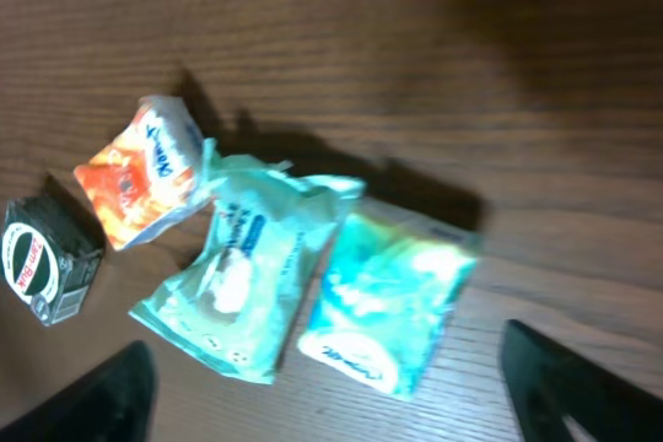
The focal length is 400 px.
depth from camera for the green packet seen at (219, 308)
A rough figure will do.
18 centimetres

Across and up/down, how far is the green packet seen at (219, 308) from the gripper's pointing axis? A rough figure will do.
4 centimetres left / 4 centimetres down

